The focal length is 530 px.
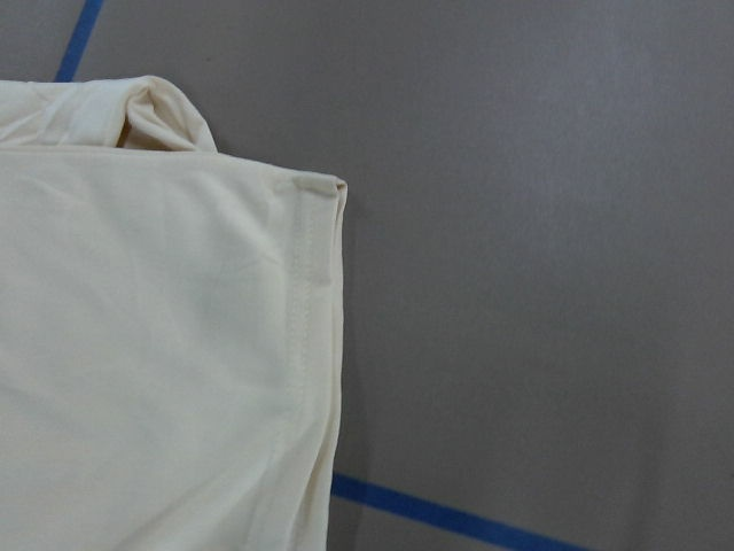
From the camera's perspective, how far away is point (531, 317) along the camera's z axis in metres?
0.244

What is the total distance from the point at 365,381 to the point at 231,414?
0.061m

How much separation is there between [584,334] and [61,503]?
248 millimetres

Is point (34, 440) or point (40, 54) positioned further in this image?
point (40, 54)

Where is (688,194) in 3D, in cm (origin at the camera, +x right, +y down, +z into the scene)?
(15.0, -3.7, 24.9)

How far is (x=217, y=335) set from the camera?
244 millimetres

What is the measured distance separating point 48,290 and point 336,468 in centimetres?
16.0

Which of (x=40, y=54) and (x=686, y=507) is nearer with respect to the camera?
(x=686, y=507)

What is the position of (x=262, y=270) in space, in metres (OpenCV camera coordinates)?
(-0.049, -0.002, 0.242)

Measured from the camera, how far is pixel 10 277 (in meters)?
0.253

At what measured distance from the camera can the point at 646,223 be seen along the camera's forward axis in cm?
24.8

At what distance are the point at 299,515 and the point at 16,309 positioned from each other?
0.165m

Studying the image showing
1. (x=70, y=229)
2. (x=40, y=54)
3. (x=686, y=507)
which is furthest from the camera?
(x=40, y=54)

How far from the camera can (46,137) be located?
0.866ft

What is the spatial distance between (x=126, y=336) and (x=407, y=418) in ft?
0.447

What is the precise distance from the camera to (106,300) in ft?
0.826

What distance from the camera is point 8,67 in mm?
282

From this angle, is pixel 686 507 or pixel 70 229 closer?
pixel 686 507

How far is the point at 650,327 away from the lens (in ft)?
0.787

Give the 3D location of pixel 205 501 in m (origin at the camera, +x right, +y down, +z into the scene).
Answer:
(-0.070, 0.098, 0.229)

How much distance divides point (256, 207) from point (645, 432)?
202 millimetres

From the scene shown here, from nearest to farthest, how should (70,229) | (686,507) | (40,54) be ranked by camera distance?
(686,507)
(70,229)
(40,54)

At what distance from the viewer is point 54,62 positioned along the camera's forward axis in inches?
11.07
